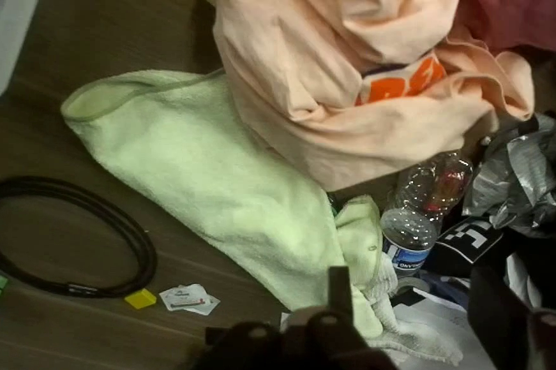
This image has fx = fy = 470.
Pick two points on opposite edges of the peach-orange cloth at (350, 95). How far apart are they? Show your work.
Physical size ≈ 24.2 cm
Endpoints: (233, 95), (533, 95)
Size in the image = 533 − 233 = 300 px
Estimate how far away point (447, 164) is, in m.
0.470
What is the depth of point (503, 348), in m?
0.140
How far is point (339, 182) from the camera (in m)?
0.397
